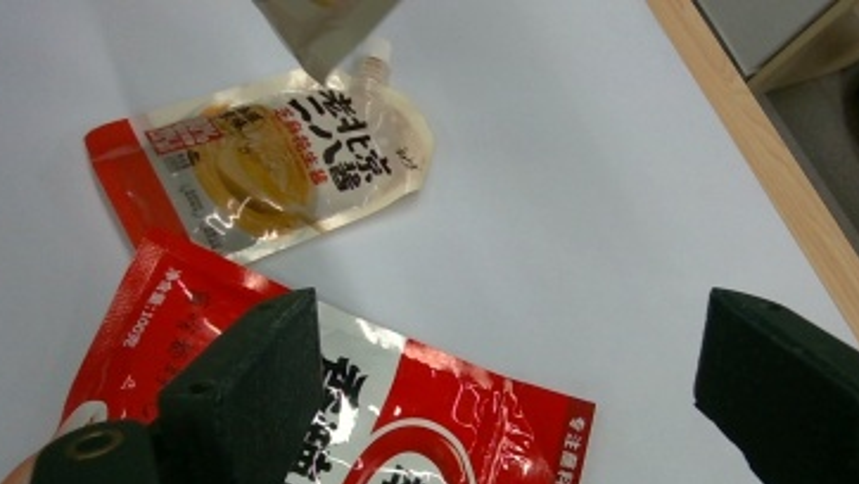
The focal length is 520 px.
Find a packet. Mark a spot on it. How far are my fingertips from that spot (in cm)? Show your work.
Where the fingertips would meet: at (507, 314), depth ≈ 11.2 cm
Packet: at (266, 160), depth ≈ 24.9 cm
Forward = object depth − fingertip depth = 24.9 − 11.2 = 13.7 cm
Right of the fingertips ≈ -10.6 cm
Down from the fingertips ≈ -6.7 cm
Straight-line distance = √(forward² + right² + down²) = √(13.7² + (-10.6)² + (-6.7)²) = 18.6 cm
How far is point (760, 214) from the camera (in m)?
0.373
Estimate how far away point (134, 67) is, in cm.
26.3
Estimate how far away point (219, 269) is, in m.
0.230
